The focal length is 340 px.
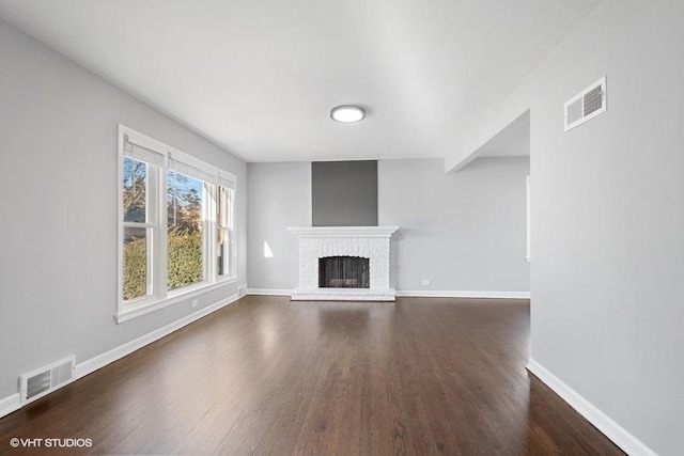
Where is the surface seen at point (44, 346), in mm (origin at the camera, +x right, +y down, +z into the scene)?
(-2177, 868, 2475)

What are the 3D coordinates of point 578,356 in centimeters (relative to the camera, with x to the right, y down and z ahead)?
(157, 85, 224)

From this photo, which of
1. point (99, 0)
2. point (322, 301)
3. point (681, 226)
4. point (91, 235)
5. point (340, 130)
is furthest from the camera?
point (322, 301)

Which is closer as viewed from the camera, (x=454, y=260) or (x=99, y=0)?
(x=99, y=0)

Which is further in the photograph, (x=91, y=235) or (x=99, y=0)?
(x=91, y=235)

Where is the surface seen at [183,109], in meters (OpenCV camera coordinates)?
(-1.77, -1.32, 3.76)

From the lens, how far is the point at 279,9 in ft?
6.86

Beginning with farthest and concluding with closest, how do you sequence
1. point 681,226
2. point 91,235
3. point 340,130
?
1. point 340,130
2. point 91,235
3. point 681,226

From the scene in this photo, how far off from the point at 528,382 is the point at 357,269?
4.02 metres

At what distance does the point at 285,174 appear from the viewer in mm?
6641

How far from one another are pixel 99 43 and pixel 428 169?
5192mm

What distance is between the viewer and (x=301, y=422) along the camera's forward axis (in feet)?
6.91

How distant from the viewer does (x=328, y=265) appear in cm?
655

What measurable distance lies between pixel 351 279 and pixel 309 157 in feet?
7.94

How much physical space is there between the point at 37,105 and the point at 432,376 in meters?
3.62

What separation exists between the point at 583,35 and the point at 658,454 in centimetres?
240

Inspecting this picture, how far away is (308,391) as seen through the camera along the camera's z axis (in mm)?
2521

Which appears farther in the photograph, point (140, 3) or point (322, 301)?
point (322, 301)

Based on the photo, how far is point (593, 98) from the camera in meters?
2.10

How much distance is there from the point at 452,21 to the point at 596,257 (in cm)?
175

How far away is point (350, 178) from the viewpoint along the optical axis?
6.51 m

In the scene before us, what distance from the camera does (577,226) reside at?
7.43ft

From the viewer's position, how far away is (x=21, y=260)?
7.57 ft
